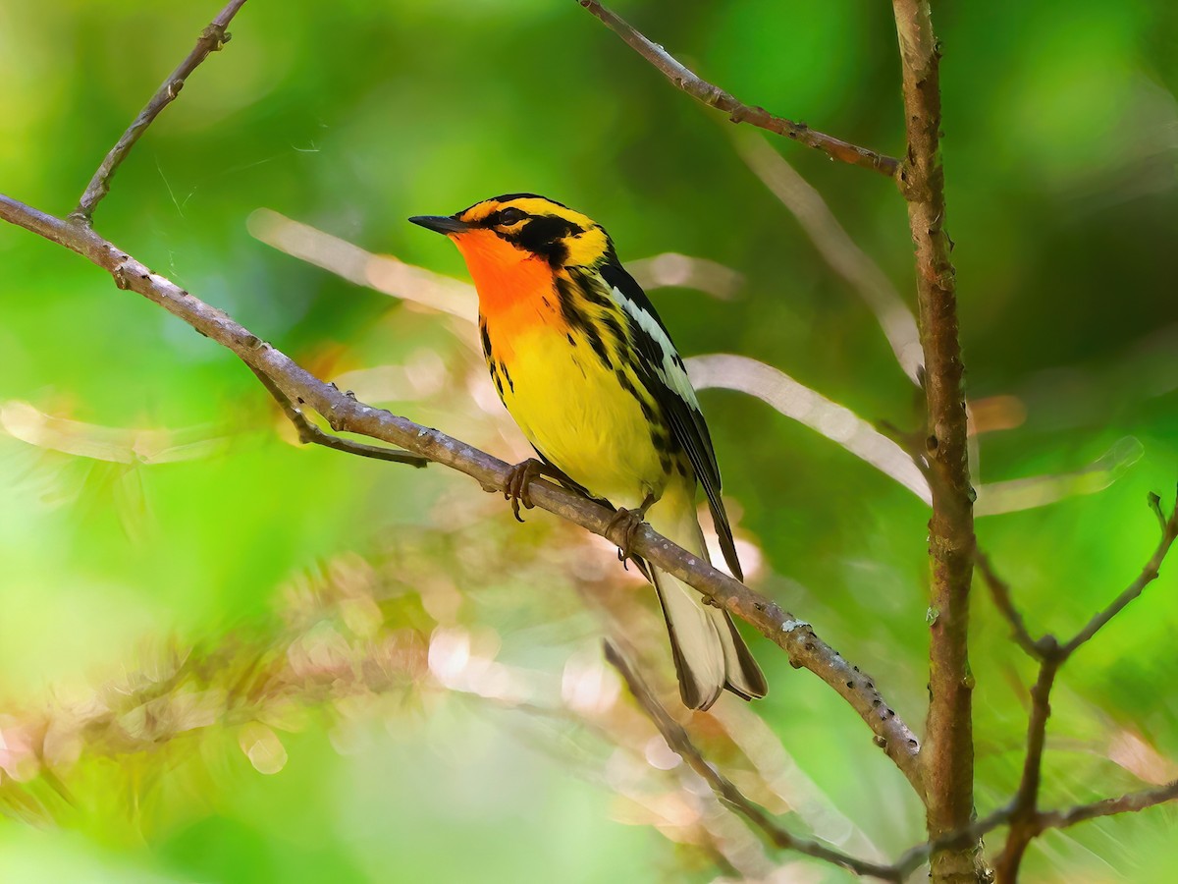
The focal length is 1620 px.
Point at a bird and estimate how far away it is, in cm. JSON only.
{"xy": [603, 406], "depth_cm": 30.0}
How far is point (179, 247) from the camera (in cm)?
37.0
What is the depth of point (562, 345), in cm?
29.5
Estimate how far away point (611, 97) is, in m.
0.375
